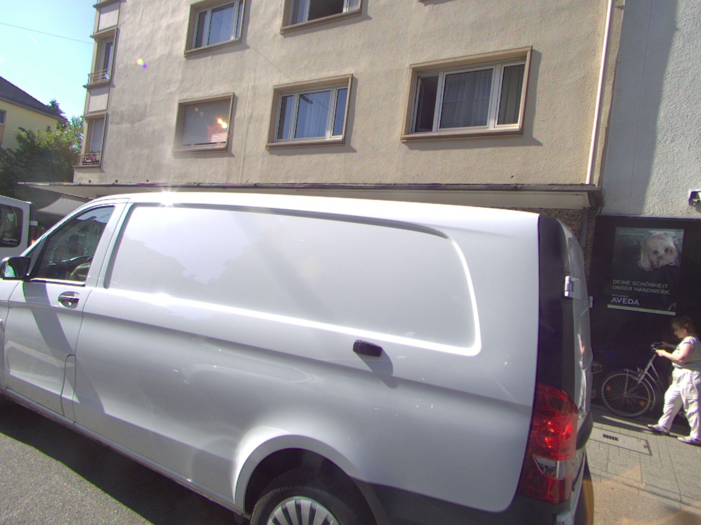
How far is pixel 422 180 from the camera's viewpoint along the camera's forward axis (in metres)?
8.35

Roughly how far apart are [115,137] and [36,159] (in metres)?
27.6

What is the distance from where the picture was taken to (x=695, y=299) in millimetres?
5907

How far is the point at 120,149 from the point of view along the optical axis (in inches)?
557

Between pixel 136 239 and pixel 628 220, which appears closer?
pixel 136 239

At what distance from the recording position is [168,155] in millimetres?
12787

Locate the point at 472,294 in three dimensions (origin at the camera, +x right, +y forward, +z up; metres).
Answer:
(0.44, 1.56, -0.11)

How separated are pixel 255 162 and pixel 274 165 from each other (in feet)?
2.09

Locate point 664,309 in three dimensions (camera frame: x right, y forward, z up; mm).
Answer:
(4528, 6107, -651)

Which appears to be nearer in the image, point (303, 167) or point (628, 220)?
point (628, 220)

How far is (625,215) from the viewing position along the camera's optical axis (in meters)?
6.48

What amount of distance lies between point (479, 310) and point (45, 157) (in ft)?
142

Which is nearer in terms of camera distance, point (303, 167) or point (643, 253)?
point (643, 253)

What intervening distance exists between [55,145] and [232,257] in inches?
1716

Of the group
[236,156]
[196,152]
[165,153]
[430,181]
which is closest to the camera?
[430,181]

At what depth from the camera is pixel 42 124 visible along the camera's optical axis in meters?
41.9

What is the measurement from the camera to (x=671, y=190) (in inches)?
245

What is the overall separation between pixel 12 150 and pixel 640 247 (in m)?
49.5

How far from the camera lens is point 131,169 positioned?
1376cm

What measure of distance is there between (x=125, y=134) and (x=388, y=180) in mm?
9831

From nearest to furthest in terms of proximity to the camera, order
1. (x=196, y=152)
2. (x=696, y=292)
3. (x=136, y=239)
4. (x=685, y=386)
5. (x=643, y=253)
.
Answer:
1. (x=136, y=239)
2. (x=685, y=386)
3. (x=696, y=292)
4. (x=643, y=253)
5. (x=196, y=152)

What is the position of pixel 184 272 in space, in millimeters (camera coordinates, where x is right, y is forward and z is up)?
(-933, 2450, -54)

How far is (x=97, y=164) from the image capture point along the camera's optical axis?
48.7ft
